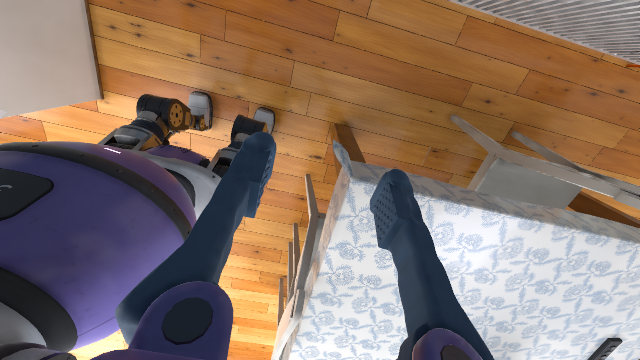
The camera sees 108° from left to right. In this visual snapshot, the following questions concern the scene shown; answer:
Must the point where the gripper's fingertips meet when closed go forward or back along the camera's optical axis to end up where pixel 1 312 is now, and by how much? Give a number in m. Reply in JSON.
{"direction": "forward", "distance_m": 0.117}

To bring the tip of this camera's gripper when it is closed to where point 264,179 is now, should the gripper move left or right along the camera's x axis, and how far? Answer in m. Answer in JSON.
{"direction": "left", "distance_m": 0.028}

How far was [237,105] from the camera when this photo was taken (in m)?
1.256

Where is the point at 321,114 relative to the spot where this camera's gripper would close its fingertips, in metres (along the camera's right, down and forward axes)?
(0.005, -0.353, 1.146)

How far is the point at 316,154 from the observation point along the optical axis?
138.9 cm

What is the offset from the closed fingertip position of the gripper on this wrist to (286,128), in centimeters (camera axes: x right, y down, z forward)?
(-19.1, -28.5, 118.0)

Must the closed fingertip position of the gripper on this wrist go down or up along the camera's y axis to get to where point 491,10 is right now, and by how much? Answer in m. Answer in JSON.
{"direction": "up", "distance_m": 0.620}

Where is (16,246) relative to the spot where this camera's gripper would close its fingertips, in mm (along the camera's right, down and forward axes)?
(-358, 81, 139)

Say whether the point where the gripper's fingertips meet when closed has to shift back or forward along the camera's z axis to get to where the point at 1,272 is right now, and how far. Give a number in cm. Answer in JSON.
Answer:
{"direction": "forward", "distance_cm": 12.2}

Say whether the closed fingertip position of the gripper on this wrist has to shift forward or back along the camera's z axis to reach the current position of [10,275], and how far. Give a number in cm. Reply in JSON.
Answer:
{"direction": "forward", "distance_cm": 12.6}

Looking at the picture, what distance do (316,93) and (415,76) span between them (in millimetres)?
511

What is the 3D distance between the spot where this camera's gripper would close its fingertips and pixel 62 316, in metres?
0.398

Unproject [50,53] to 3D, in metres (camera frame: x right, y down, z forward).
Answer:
(-1.087, -0.510, 0.950)

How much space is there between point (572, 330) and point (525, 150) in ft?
3.020

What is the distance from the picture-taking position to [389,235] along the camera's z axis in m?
0.109

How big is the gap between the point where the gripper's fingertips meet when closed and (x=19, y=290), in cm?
38.4

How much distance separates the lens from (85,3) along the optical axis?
1.038 meters

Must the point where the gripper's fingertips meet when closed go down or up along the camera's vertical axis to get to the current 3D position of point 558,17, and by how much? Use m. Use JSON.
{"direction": "up", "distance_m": 0.532}

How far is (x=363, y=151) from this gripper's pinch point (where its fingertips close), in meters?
1.283

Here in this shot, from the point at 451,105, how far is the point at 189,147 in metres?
1.480
